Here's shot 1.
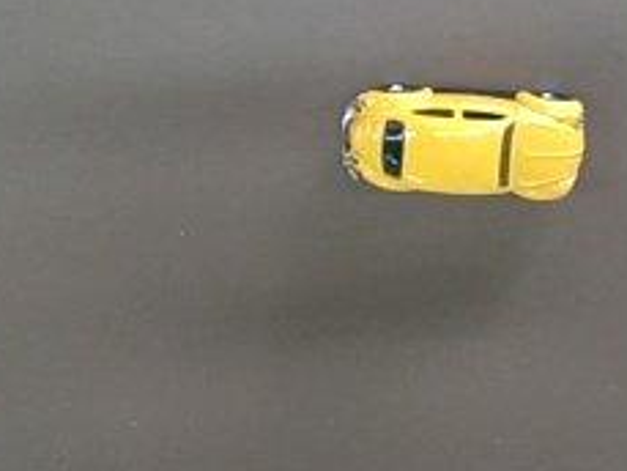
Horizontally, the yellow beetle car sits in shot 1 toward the right.
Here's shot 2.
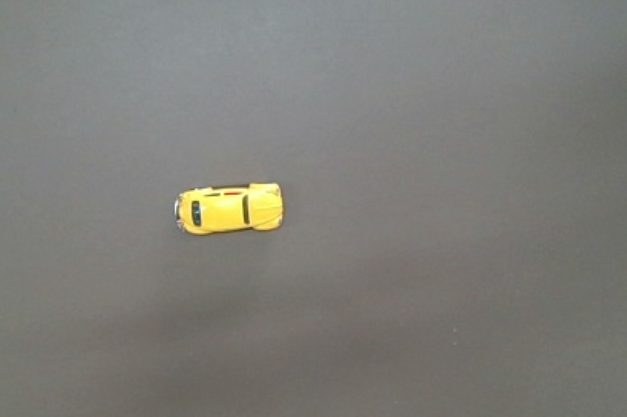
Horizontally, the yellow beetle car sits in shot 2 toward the left.
